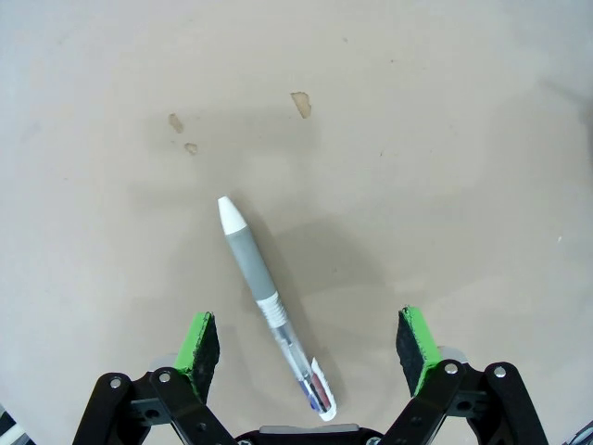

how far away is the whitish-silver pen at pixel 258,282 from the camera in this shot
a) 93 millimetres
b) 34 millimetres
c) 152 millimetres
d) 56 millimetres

c

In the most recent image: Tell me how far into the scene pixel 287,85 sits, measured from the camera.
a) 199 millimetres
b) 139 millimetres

b

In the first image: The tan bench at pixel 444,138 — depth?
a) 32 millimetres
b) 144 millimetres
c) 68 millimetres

b

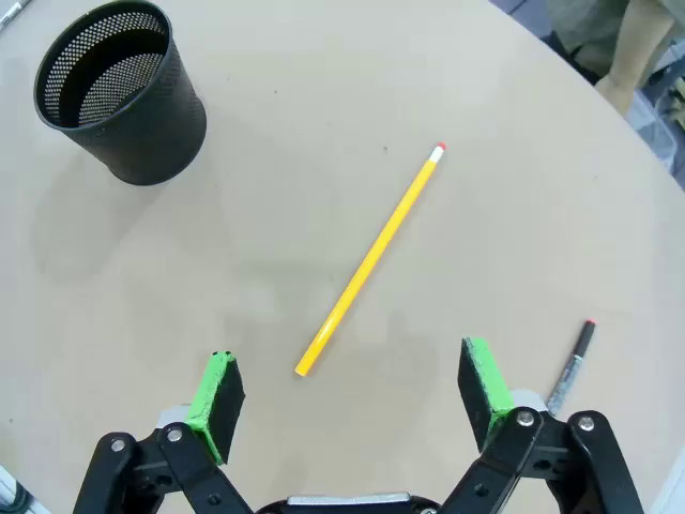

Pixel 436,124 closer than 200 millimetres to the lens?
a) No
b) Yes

a

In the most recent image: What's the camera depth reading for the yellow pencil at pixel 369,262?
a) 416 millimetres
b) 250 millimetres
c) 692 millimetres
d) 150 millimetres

b

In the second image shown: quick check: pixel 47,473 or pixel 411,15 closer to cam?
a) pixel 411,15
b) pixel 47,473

b

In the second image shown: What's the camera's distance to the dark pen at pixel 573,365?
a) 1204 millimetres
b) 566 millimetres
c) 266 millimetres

c

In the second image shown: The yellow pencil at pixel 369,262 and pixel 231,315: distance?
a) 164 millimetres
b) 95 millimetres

b

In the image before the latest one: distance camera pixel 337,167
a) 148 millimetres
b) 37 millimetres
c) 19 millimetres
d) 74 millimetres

a

